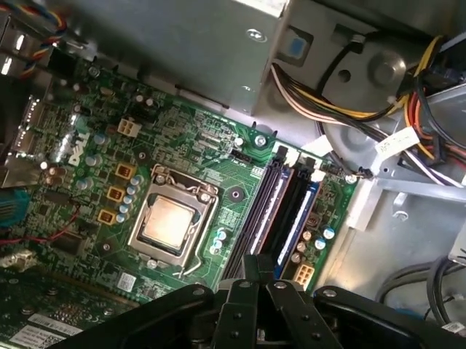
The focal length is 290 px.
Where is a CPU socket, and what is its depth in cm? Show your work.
Location: (177, 211)
Edge pixels: (158, 260), (189, 176)
Span in pixels = √((189 - 158)² + (260 - 176)²) = 90 px
Real span ≈ 6.7 cm
Depth = focal length · real span / span in pixels = 290 · 6.7 / 90 = 21.6 cm
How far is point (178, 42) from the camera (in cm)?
11.7
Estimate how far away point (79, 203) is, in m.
0.21
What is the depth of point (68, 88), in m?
0.20
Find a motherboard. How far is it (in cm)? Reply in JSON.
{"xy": [156, 190], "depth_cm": 21.0}
